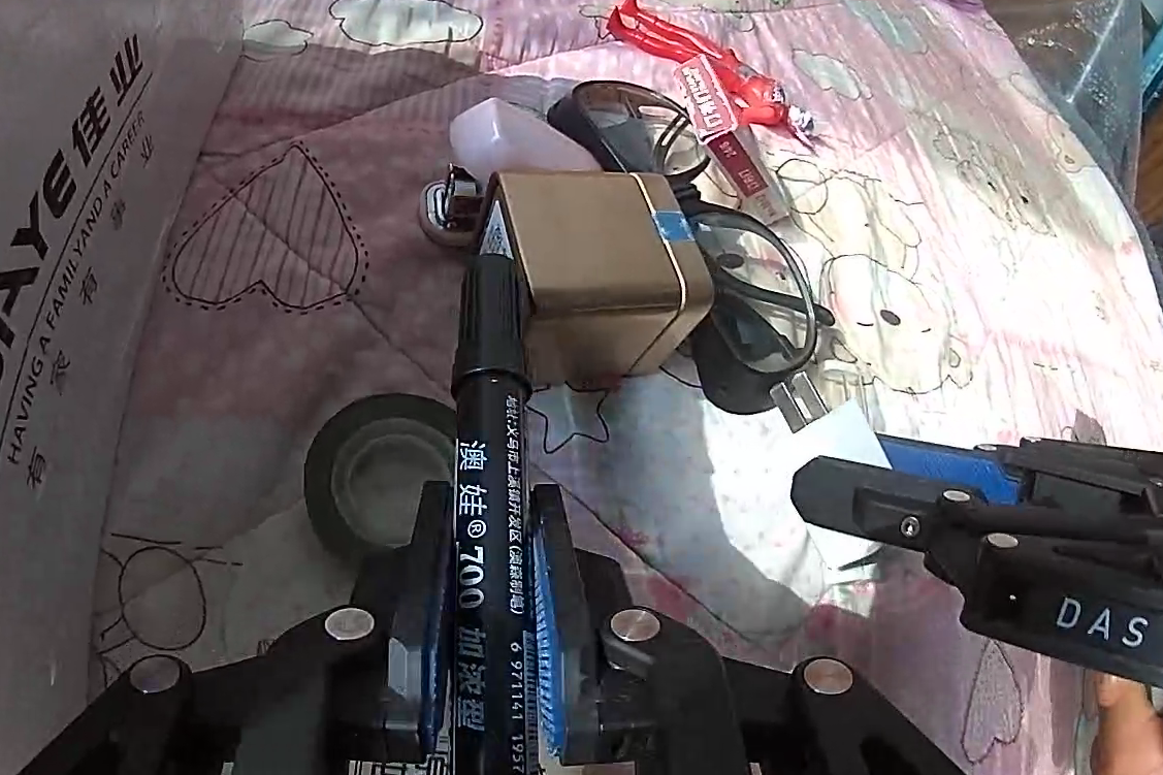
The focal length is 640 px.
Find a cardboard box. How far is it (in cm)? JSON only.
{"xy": [612, 264], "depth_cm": 15.6}
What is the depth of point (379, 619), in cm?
8.0
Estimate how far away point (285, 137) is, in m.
0.210
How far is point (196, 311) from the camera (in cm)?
17.2
